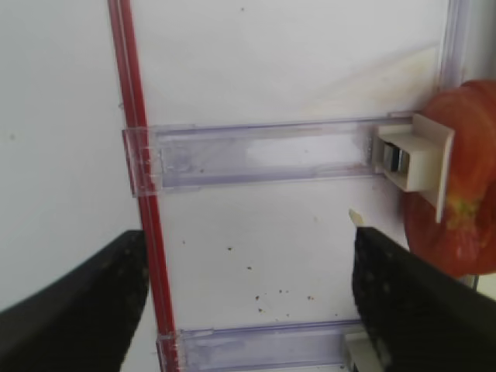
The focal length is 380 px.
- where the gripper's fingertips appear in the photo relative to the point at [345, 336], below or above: above
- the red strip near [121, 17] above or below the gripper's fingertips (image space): above
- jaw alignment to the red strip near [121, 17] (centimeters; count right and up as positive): -6, 7
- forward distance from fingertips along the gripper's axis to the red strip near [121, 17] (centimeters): 10
